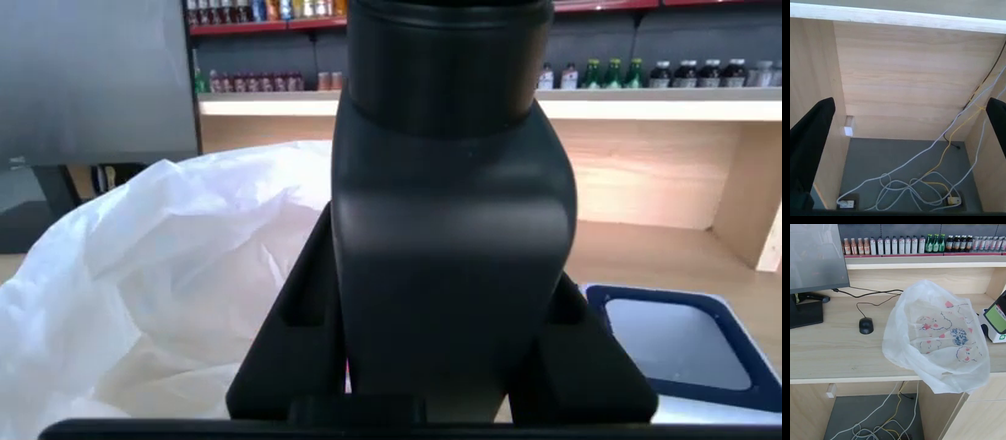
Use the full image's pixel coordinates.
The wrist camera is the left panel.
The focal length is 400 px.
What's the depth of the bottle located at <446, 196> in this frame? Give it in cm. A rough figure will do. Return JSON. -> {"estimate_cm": 6}
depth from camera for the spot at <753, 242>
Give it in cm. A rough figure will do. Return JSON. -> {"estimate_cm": 43}
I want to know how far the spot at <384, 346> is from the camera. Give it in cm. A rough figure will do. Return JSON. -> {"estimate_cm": 7}
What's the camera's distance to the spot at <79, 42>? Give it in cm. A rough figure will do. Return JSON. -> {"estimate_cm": 53}
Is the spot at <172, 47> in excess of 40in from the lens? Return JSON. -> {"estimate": false}
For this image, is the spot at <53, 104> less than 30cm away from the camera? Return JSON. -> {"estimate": false}
